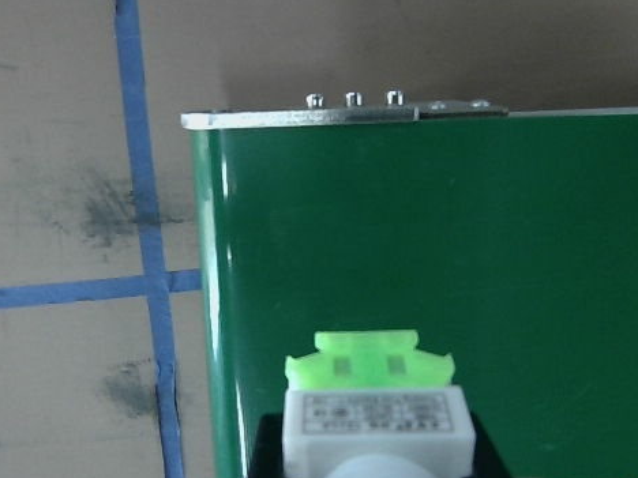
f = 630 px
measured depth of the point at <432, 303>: 0.237 meters.
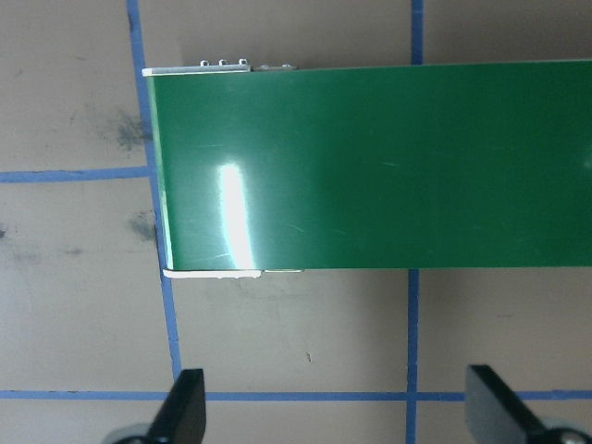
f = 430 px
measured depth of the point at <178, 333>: 0.436 meters.
